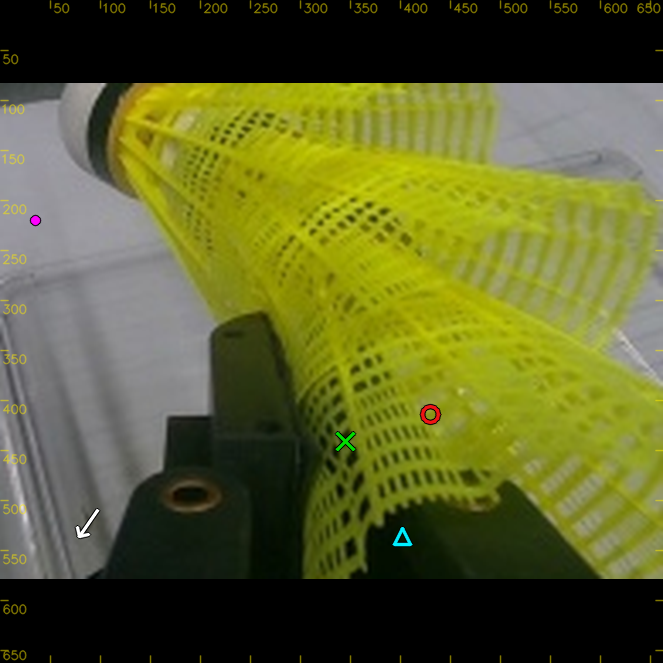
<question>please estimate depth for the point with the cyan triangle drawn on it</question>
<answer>0.071 meters</answer>
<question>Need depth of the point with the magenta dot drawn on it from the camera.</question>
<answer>0.232 meters</answer>
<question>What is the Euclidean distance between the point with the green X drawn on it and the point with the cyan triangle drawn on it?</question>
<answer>0.013 meters</answer>
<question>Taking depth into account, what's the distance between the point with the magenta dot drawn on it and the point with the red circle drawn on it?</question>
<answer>0.191 meters</answer>
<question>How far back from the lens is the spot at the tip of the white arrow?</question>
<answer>0.177 meters</answer>
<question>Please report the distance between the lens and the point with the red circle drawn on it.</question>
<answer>0.081 meters</answer>
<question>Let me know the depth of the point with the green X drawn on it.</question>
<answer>0.081 meters</answer>
